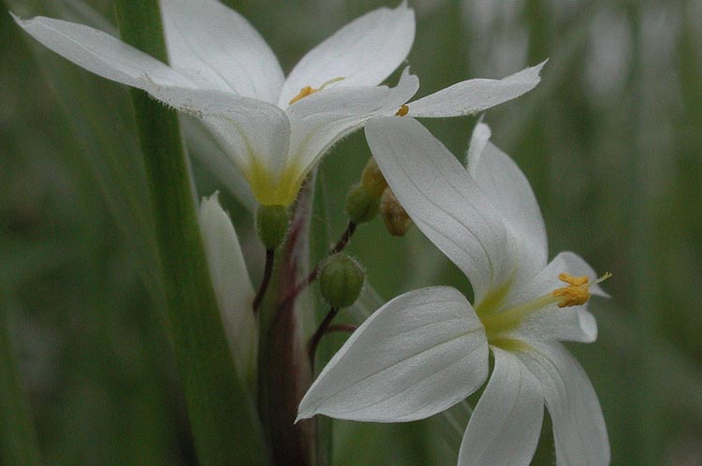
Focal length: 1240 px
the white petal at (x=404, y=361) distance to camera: 2.7 in.
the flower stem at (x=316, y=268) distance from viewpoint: 3.0 in.
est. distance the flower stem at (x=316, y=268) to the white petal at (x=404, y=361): 0.4 in.
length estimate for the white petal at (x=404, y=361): 0.4 in.
